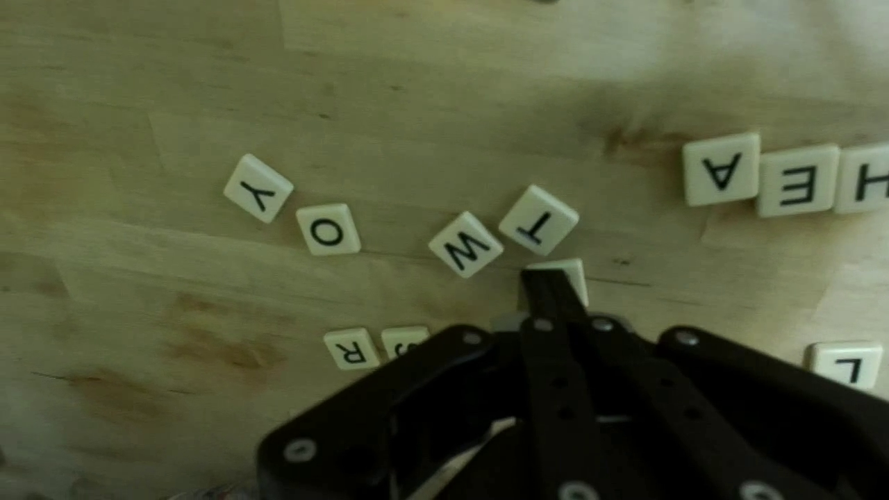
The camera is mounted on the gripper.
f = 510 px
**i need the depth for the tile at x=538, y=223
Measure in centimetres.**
Approximately 16.2 centimetres

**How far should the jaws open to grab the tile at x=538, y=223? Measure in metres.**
Approximately 0.019 metres

